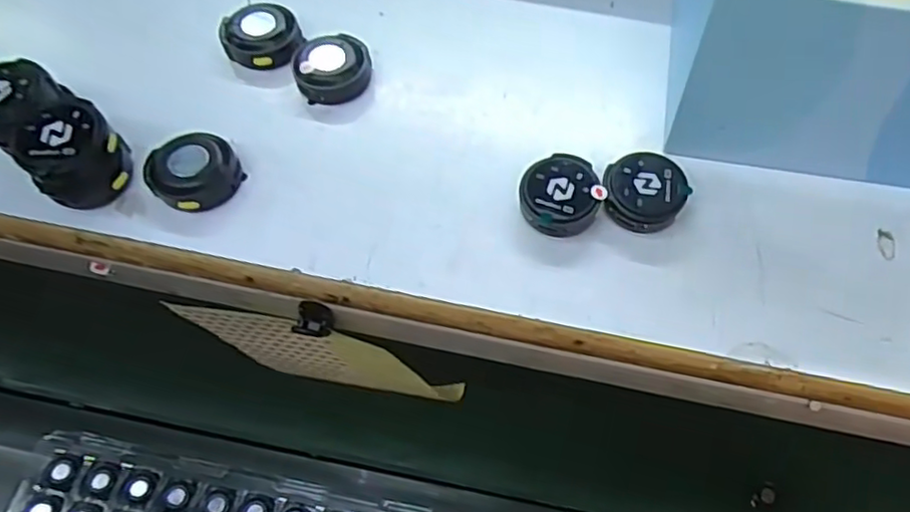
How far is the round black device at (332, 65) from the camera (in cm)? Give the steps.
Endpoints: (292, 68), (372, 68)
True size ≈ 3.3 cm
Size in the image = 372 - 292 = 80 px
Focal length ≈ 650 px
Distance = focal length · true size / size in the image = 650 · 3.3 / 80 = 26.8 cm
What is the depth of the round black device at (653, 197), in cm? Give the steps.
Endpoints: (607, 191), (693, 191)
True size ≈ 3.2 cm
Size in the image = 693 - 607 = 86 px
Distance = focal length · true size / size in the image = 650 · 3.2 / 86 = 24.2 cm
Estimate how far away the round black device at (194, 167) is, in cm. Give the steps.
Endpoints: (142, 174), (246, 174)
True size ≈ 3.8 cm
Size in the image = 246 - 142 = 104 px
Distance = focal length · true size / size in the image = 650 · 3.8 / 104 = 23.8 cm
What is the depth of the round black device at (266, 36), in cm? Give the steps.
Endpoints: (218, 38), (304, 38)
True size ≈ 3.6 cm
Size in the image = 304 - 218 = 86 px
Distance = focal length · true size / size in the image = 650 · 3.6 / 86 = 27.2 cm
